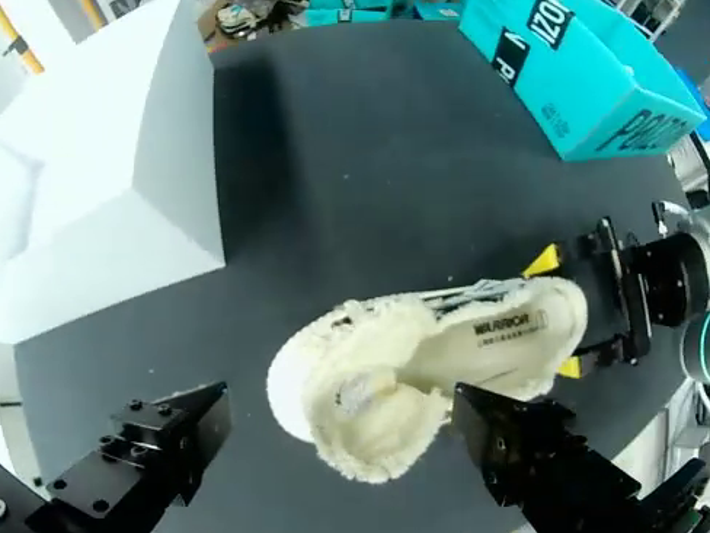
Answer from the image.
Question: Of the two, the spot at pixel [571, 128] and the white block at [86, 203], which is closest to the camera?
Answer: That would be the white block at [86, 203].

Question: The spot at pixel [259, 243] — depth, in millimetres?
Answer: Approximately 255mm.

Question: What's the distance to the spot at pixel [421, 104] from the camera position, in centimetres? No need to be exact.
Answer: Looks like 31cm.

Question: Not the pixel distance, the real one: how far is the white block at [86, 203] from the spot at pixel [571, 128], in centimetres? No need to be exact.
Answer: Close to 44cm.

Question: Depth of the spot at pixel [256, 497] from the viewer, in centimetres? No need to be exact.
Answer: Roughly 20cm from the viewpoint.

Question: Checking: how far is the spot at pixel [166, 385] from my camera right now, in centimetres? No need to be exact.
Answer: 21cm from the camera.

